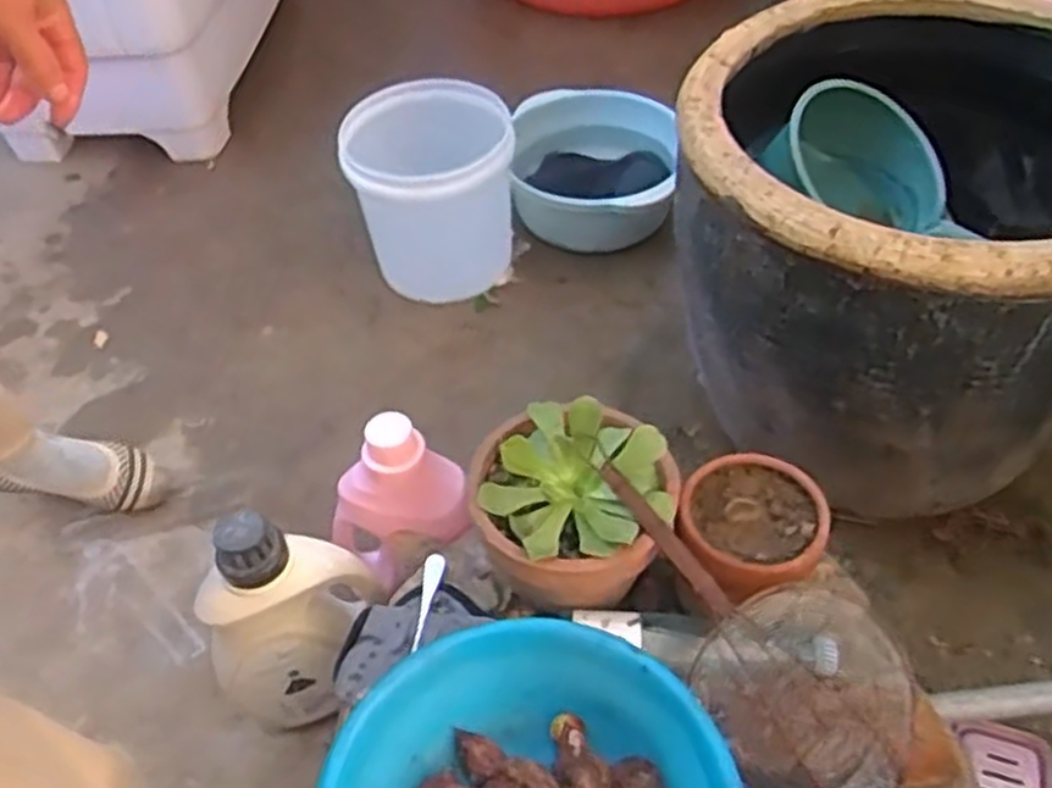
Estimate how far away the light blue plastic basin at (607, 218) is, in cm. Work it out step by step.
Endpoints: (511, 170), (676, 170)
Actual size ≈ 27.7 cm
Size in the image = 676 − 511 = 165 px
Focal length ≈ 930 px
Depth = focal length × actual size / size in the image = 930 × 27.7 / 165 = 156.1 cm
